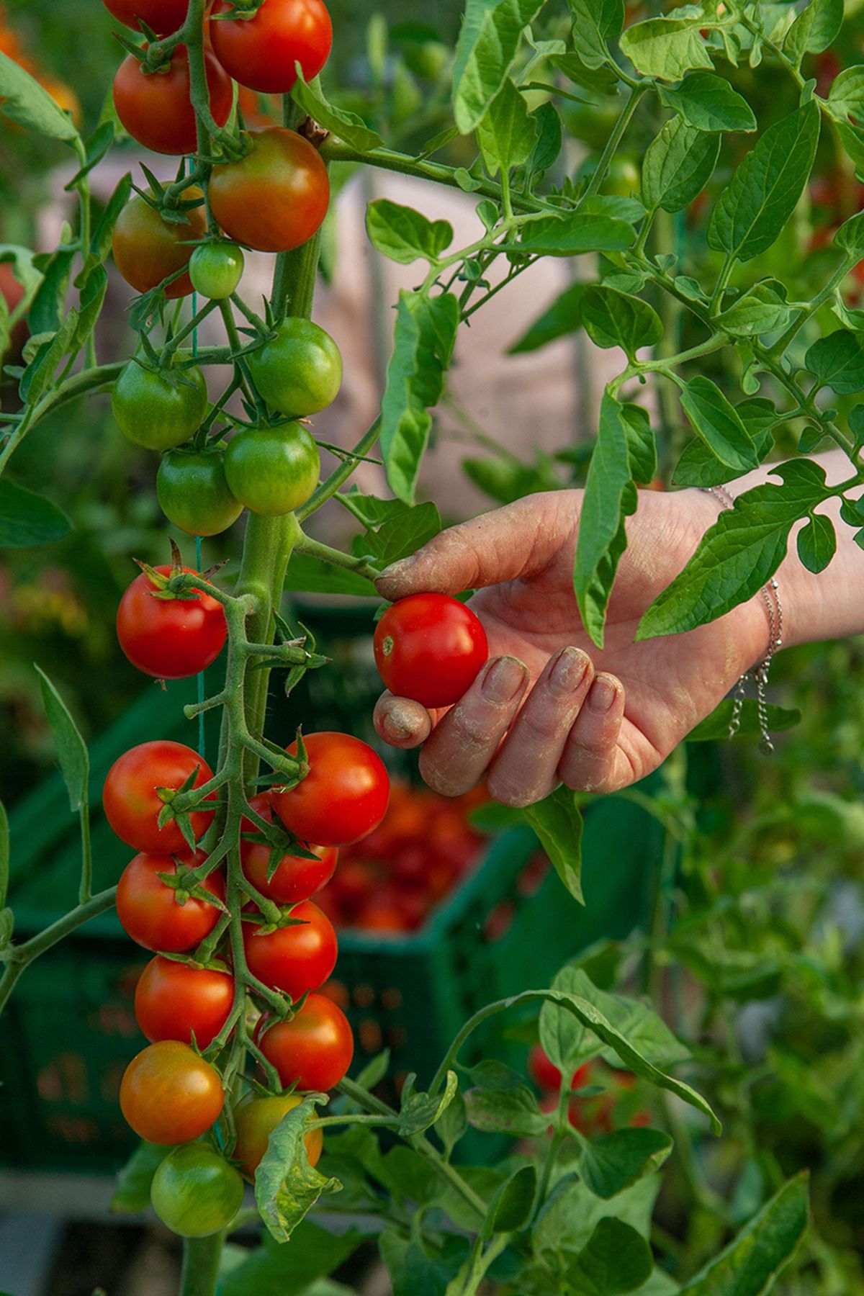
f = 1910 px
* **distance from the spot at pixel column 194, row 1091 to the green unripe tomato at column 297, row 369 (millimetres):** 225
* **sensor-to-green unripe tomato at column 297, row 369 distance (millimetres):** 565
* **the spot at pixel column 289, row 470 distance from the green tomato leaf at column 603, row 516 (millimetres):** 112
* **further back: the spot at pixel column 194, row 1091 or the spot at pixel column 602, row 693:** spot at pixel column 602, row 693
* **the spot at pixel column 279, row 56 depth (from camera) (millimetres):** 555
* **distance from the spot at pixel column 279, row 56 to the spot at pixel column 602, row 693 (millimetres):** 259
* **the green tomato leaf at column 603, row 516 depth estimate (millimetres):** 505
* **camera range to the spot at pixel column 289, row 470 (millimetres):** 572
